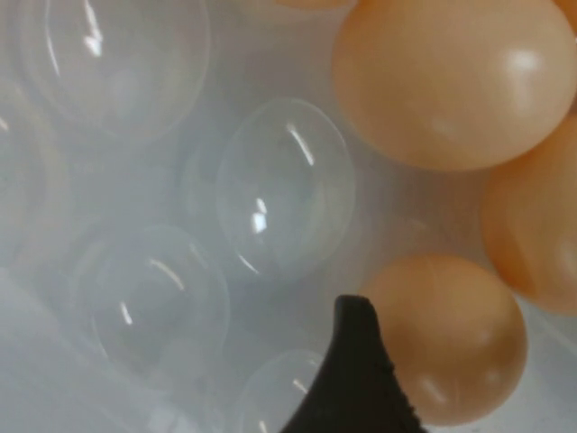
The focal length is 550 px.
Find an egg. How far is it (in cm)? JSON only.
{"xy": [452, 322], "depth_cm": 12.2}
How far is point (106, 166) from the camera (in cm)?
14.9
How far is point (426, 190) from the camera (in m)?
0.156
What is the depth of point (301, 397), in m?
0.075
